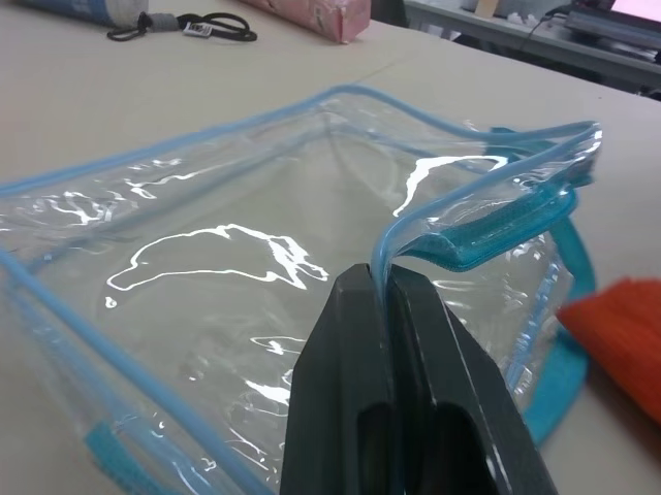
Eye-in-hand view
Between the surface at column 370, row 272 and the surface at column 97, row 26, the more distant from the lens is the surface at column 97, row 26.
As far as I can tell, the surface at column 400, row 277 is 3.2 inches from the camera.
A straight line from the surface at column 400, row 277 to the surface at column 238, row 23 would be 22.0 inches long.
Relative to the camera, the surface at column 238, row 23 sits at a depth of 20.9 inches.
From where the picture was taken, the surface at column 334, row 300 is about 3.0 inches away.
In the real scene, the surface at column 370, row 272 and the surface at column 639, row 305 are separated by 5.6 inches, point to point.
The estimated depth of the surface at column 634, row 335 from the camera is 6.1 inches.
The surface at column 639, row 305 is at a depth of 6.4 inches.
